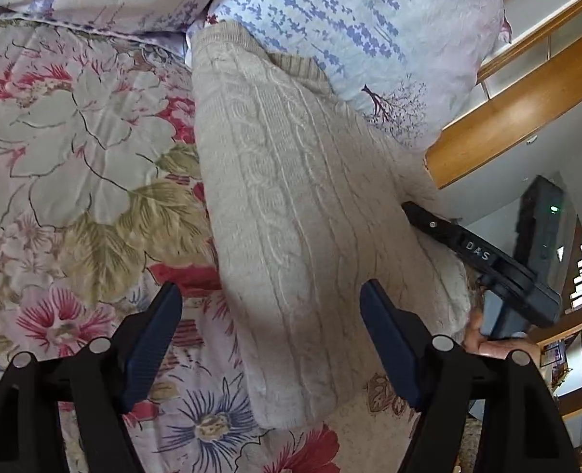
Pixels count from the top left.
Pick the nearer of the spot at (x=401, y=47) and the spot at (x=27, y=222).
the spot at (x=27, y=222)
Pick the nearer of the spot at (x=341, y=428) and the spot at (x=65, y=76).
the spot at (x=65, y=76)
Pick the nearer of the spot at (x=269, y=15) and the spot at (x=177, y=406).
the spot at (x=177, y=406)
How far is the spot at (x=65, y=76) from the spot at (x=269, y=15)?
approx. 0.150 meters
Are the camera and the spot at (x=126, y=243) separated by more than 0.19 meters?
no
